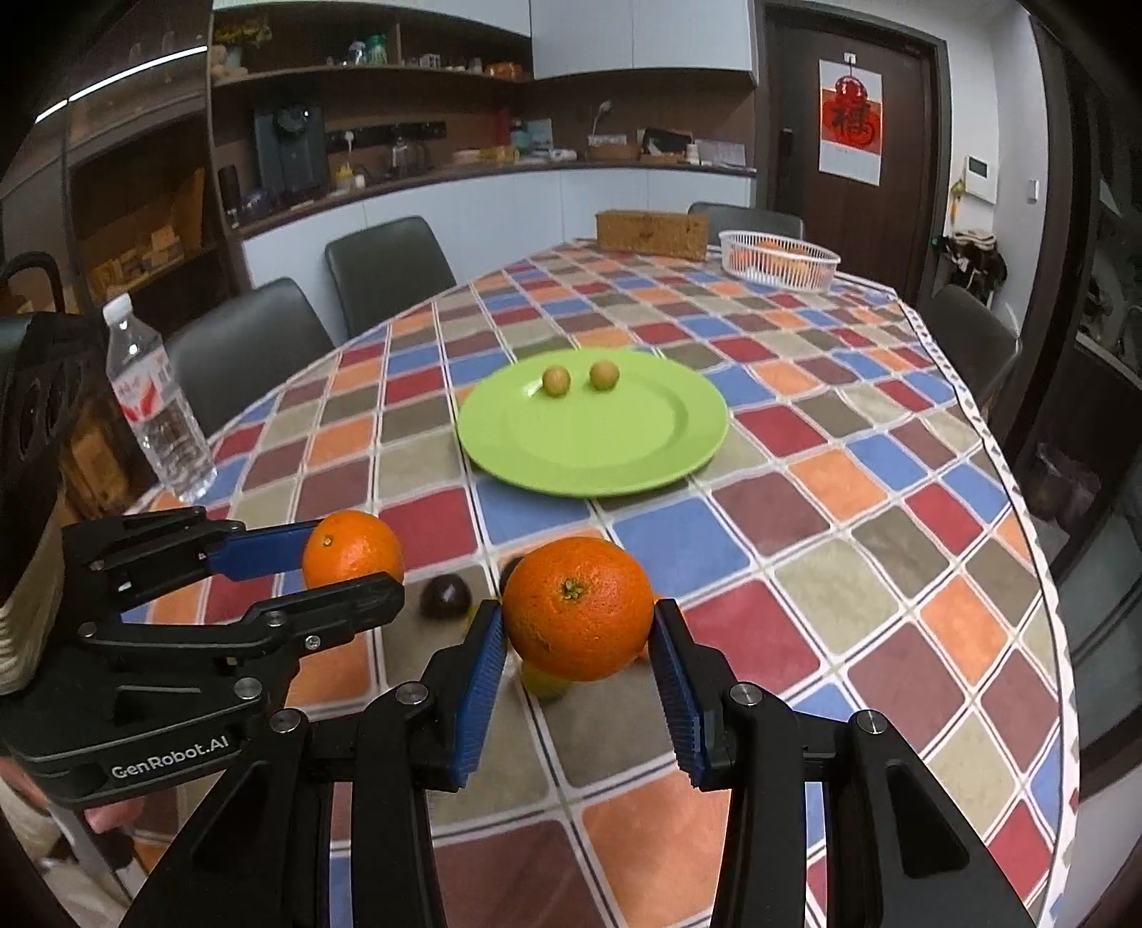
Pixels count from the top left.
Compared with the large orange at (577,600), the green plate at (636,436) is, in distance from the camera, farther.
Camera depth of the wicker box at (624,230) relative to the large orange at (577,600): farther.
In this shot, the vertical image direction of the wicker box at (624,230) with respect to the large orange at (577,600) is up.
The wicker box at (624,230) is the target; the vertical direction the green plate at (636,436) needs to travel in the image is up.
